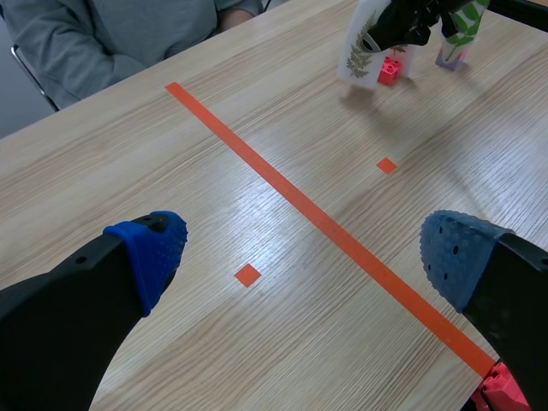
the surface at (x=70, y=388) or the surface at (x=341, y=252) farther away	The surface at (x=341, y=252).
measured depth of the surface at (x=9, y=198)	16.5 inches.
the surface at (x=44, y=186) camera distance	16.8 inches.
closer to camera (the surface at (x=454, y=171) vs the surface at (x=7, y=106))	The surface at (x=454, y=171).
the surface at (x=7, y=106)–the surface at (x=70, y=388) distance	41.3 inches.
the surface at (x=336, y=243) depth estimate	14.3 inches.
